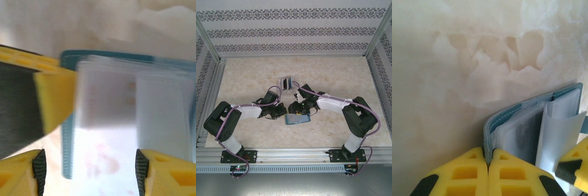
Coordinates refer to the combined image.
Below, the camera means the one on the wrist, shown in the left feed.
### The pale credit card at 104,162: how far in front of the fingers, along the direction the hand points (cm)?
1.4 cm.

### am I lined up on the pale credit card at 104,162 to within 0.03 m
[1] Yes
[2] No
1

